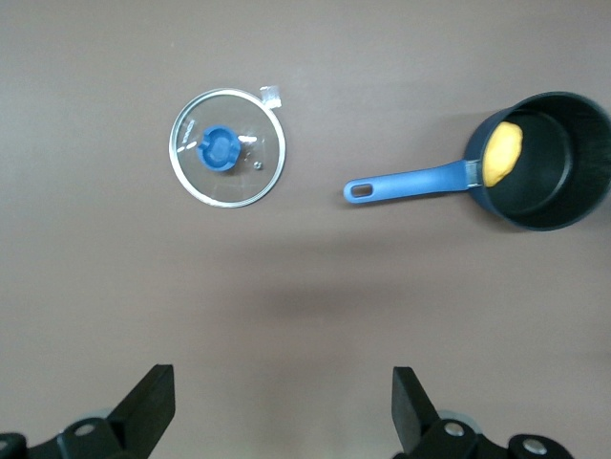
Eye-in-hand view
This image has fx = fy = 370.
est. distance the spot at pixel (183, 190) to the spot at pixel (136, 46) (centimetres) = 21.6
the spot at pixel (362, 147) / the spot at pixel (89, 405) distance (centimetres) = 64.0
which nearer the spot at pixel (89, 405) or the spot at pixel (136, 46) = spot at pixel (136, 46)
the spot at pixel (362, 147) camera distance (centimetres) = 54.2
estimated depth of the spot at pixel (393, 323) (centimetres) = 59.0
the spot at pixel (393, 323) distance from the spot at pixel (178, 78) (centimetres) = 49.5
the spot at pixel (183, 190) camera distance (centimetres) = 56.6
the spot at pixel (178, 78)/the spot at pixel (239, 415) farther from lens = spot at pixel (239, 415)
